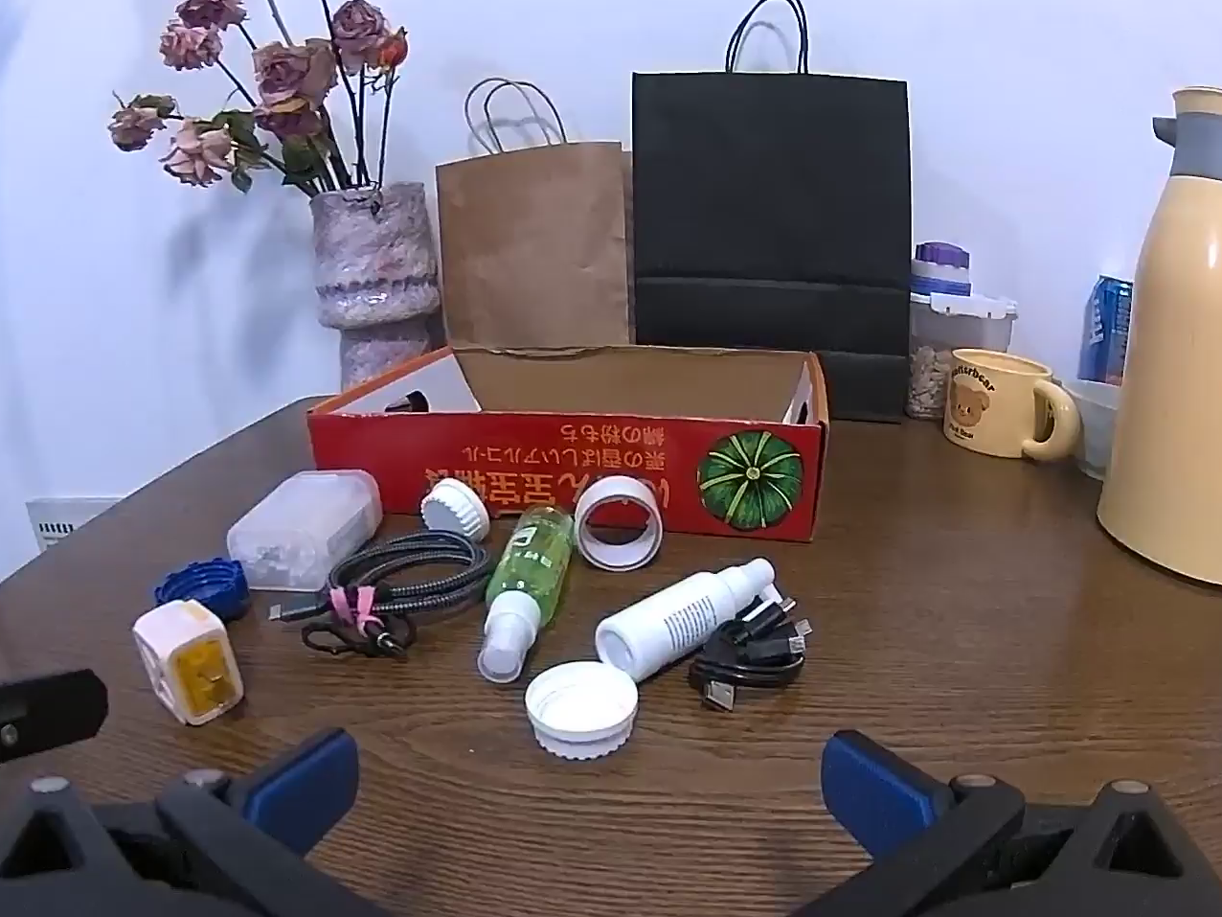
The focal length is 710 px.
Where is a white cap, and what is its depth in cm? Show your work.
Location: (449, 508)
Edges: (423, 498), (489, 516)
Apparent span = sqrt((489 - 423)^2 + (516 - 498)^2) = 68 px
Actual span: about 3.9 cm
Depth = focal length * actual span / apparent span = 710 * 3.9 / 68 = 40.7 cm
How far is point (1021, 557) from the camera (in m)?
0.37
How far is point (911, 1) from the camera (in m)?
0.51
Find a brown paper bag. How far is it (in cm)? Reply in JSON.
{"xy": [534, 226], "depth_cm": 64.9}
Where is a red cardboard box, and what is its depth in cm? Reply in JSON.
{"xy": [721, 434], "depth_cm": 37.5}
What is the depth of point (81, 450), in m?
0.97
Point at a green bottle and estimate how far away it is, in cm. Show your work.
Location: (530, 577)
Edges: (489, 584), (556, 604)
Apparent span = sqrt((556 - 489)^2 + (604 - 584)^2) = 70 px
Actual span: about 3.2 cm
Depth = focal length * actual span / apparent span = 710 * 3.2 / 70 = 32.5 cm
